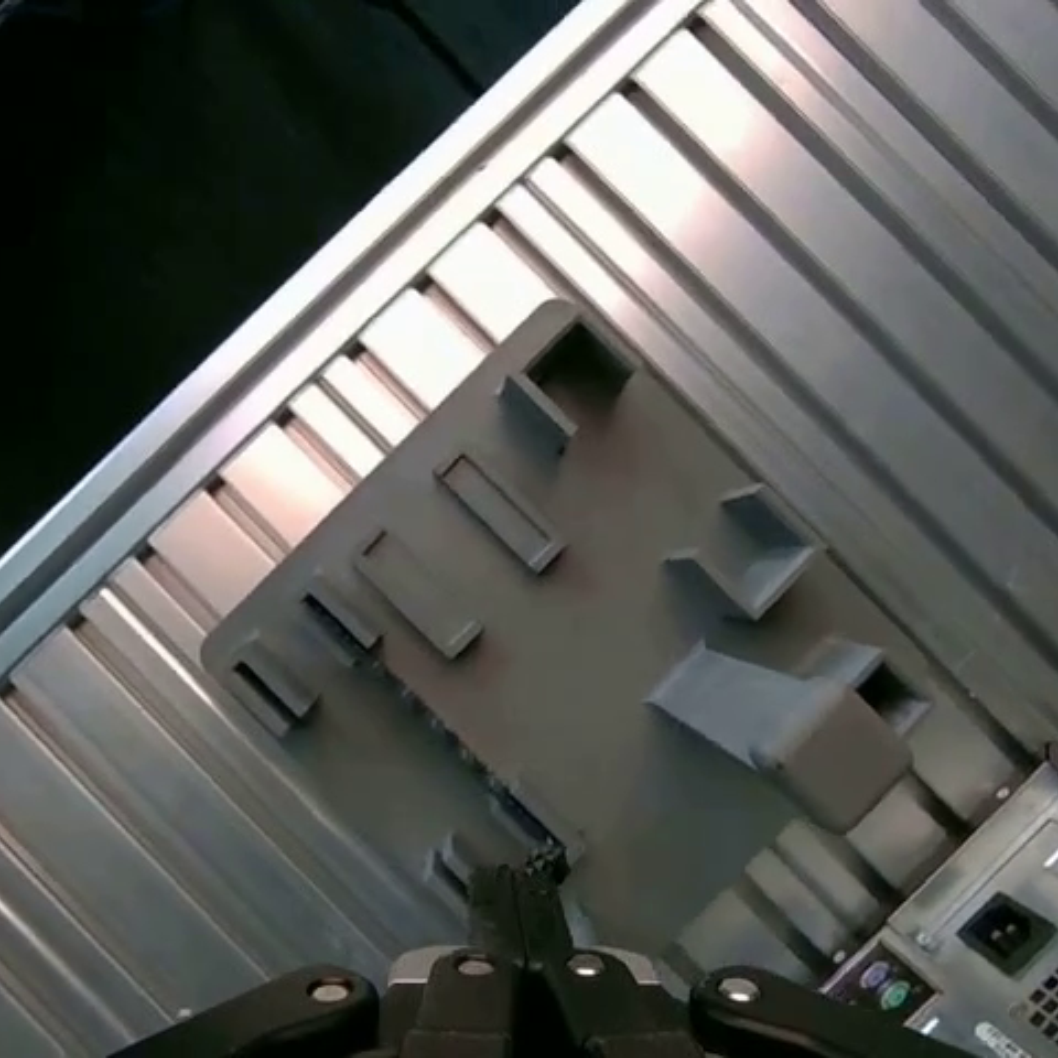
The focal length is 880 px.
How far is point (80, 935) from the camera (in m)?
0.350
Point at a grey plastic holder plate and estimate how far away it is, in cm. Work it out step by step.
Location: (486, 622)
Edge pixels: (377, 471), (749, 856)
Span in the image = √((749 − 377)² + (856 − 471)²) = 535 px
Physical span ≈ 21.5 cm
Distance from the camera = focal length × physical span ÷ span in the image = 880 × 21.5 ÷ 535 = 35.4 cm
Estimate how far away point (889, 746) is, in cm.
21.1
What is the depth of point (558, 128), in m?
0.362
